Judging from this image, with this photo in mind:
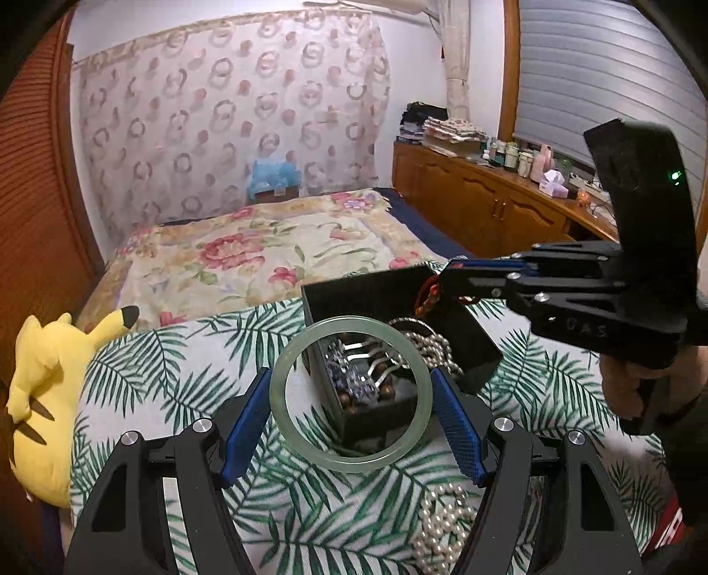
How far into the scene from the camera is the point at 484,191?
4.312 feet

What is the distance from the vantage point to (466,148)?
1.426m

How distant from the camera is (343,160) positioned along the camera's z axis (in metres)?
1.868

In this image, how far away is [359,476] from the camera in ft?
0.544

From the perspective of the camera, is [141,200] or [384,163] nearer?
[141,200]

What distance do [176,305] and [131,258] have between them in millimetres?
469

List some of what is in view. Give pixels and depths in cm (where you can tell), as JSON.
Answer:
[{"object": "yellow Pikachu plush", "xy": [48, 398]}, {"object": "pearl strand", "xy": [431, 345]}, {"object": "wooden cabinet", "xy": [482, 199], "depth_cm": 134.2}, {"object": "bracelet", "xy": [431, 299]}, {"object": "pale green jade bangle", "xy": [283, 381]}, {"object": "pearl necklace", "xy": [442, 527]}]

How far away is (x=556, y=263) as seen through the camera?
13.8 centimetres

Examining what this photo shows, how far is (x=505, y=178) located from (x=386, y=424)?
146.8cm

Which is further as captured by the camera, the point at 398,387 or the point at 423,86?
the point at 423,86

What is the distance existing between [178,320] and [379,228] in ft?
2.737

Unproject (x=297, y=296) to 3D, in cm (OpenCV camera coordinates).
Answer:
(-15.3, -1.4, 72.5)

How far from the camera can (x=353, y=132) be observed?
1.758 meters

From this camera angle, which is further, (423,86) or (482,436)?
(423,86)

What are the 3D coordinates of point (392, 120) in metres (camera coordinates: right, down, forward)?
(0.310, -1.449, 1.818)

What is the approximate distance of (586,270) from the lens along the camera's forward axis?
0.409ft

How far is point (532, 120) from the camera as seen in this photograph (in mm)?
1192

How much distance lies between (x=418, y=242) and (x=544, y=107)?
1382 millimetres
